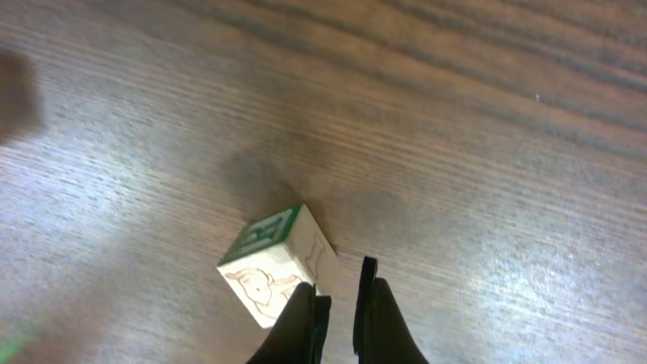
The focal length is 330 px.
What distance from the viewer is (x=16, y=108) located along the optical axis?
0.450ft

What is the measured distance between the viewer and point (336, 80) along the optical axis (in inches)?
4.40

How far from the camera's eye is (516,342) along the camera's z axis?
0.14 metres

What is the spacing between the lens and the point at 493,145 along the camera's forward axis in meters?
0.11

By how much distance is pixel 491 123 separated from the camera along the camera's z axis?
10.9 centimetres

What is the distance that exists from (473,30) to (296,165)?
7.4 cm

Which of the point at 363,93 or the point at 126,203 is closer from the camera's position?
the point at 363,93

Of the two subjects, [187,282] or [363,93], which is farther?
[187,282]

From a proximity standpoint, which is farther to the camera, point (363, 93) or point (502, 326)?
point (502, 326)

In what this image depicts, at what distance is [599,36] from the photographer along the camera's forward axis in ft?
0.31

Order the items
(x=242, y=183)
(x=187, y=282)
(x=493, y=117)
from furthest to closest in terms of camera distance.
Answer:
(x=187, y=282), (x=242, y=183), (x=493, y=117)

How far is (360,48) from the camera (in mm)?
107

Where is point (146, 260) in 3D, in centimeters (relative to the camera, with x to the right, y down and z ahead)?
(-8.6, 3.9, 16.0)

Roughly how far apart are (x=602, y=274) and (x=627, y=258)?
10mm

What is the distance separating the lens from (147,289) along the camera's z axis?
6.61 inches

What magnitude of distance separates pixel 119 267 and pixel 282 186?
10.2cm

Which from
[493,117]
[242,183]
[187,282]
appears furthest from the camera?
[187,282]

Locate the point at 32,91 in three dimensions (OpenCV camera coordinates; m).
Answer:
(-0.117, -0.037, 0.133)

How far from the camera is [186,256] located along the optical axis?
0.15m

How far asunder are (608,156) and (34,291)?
10.89 inches

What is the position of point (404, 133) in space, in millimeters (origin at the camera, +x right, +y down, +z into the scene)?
(30, -17, 115)

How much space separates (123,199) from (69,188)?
0.03m

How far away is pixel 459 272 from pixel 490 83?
0.246ft
